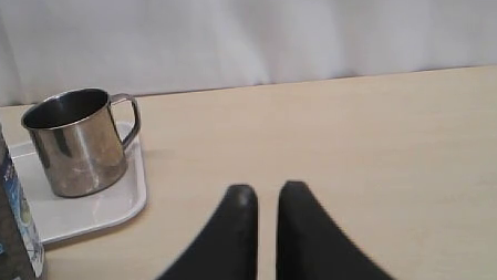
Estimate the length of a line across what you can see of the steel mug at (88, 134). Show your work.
True span: about 11.6 cm
Edge pixels: (69, 91), (112, 184)
Span in the image = sqrt((112 - 69)^2 + (184 - 91)^2) = 102 px
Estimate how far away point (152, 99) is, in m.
0.788
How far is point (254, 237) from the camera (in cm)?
9.4
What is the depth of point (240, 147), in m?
0.619
